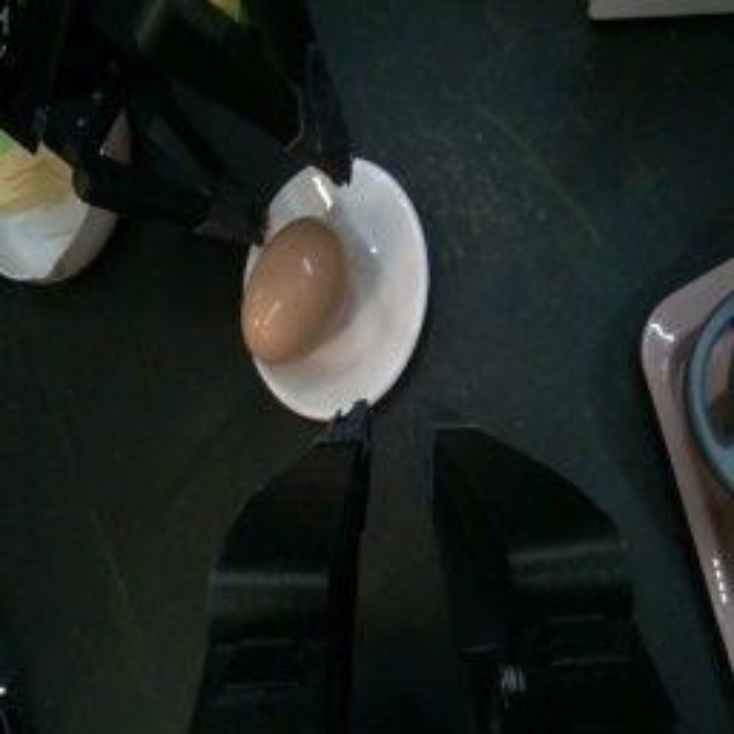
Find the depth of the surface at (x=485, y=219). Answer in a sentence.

The estimated depth of the surface at (x=485, y=219) from the camera is 213mm.

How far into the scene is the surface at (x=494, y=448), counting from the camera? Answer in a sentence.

Looking through the camera, the surface at (x=494, y=448) is about 103mm away.

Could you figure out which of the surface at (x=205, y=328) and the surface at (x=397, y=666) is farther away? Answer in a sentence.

Given the surface at (x=205, y=328) and the surface at (x=397, y=666), the farther one from the lens is the surface at (x=205, y=328).

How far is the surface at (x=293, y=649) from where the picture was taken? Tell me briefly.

The surface at (x=293, y=649) sits 70mm from the camera.

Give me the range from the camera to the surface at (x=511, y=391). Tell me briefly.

The depth of the surface at (x=511, y=391) is 201mm.

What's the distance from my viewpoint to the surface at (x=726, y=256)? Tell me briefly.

The depth of the surface at (x=726, y=256) is 177mm.

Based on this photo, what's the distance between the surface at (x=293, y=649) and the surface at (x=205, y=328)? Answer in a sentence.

The surface at (x=205, y=328) lies at a distance from the surface at (x=293, y=649) of about 218mm.

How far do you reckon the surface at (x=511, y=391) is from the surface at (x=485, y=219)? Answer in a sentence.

As the crow flies, the surface at (x=511, y=391) to the surface at (x=485, y=219) is 62mm.

